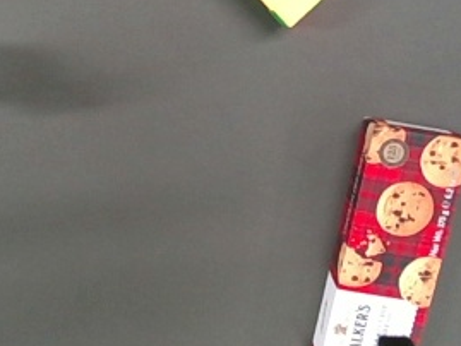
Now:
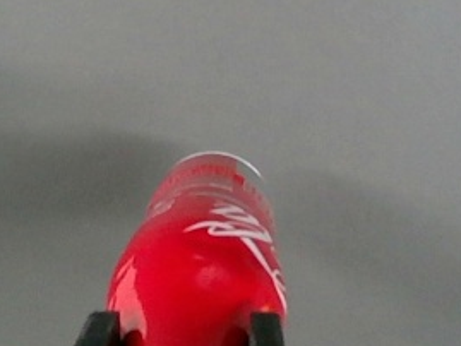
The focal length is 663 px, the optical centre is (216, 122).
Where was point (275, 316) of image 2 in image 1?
on the gripper
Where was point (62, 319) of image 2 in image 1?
out of view
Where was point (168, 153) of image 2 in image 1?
out of view
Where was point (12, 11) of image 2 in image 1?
out of view
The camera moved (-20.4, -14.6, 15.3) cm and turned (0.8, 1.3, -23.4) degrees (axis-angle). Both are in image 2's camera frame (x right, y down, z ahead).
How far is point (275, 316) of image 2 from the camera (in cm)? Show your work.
Match in image 1: it moves with the camera, so can't triangulate
Estimated depth ≈ 14.6 cm
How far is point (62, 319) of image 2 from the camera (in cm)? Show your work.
Match in image 1: out of view, so can't triangulate
Estimated depth ≈ 41.9 cm
